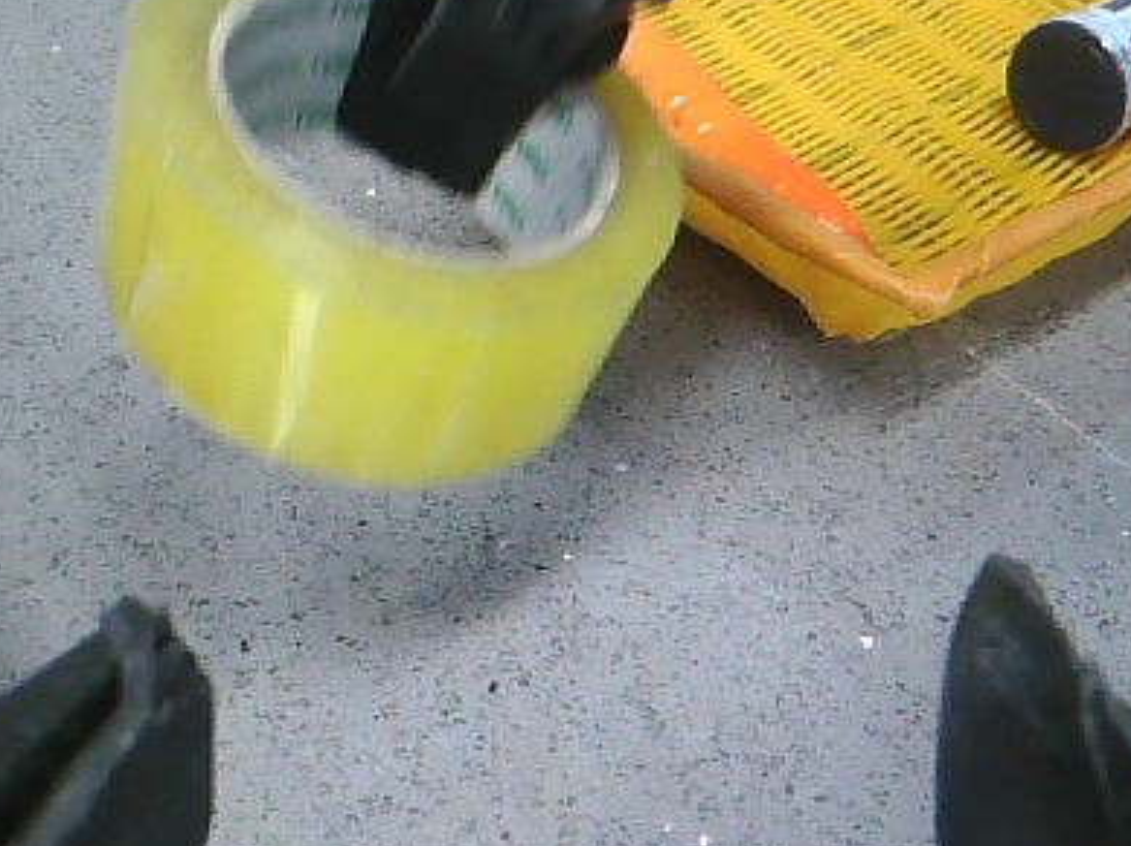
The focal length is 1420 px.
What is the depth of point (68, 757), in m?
0.087
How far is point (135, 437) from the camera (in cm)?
39.6
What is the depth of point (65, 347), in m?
0.420
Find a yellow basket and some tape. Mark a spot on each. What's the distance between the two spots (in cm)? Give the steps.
Yellow basket: pixel (867, 53), depth: about 55.1 cm
Tape: pixel (367, 353), depth: about 25.4 cm
Difference in the image plane: about 19.1 cm
Depth difference = 55.1 - 25.4 = 29.7 cm
Distance = sqrt(difference in the image plane^2 + depth difference^2) = sqrt(19.1^2 + 29.7^2) = 35.3 cm
